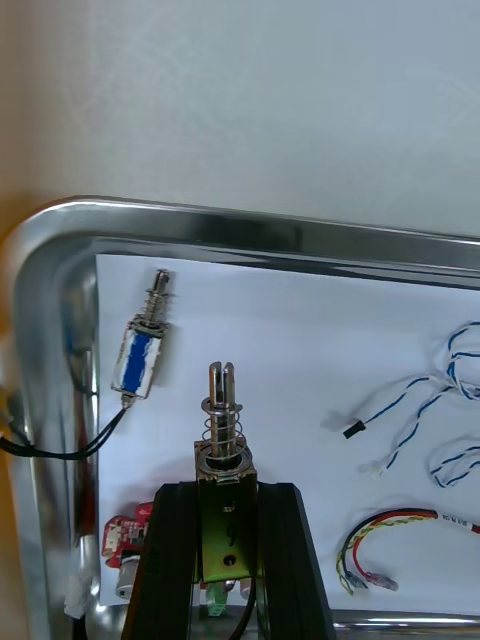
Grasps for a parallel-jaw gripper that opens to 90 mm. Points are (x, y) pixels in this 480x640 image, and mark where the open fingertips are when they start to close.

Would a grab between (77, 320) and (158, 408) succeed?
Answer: No

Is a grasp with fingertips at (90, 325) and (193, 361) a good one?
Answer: Yes

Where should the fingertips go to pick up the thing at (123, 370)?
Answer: [[100, 315], [192, 340]]

